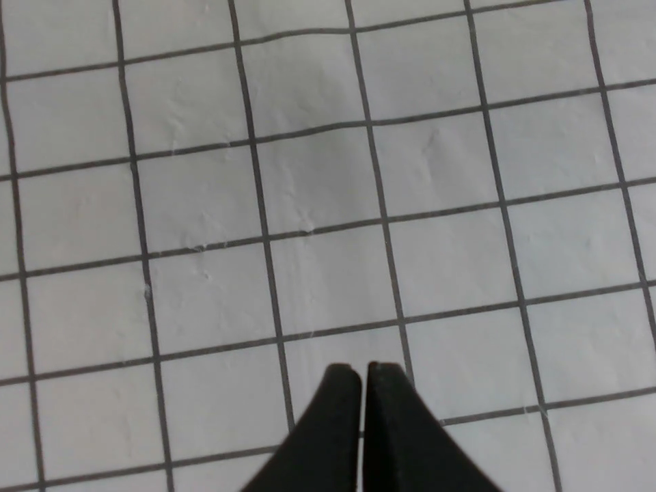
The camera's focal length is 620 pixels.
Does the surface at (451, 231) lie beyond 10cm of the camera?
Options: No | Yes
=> Yes
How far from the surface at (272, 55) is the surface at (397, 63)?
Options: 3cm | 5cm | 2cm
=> 5cm
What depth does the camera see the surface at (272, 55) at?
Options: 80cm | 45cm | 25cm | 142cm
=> 25cm
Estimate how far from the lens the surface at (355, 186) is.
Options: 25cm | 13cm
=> 25cm
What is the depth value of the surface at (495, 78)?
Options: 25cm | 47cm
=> 25cm
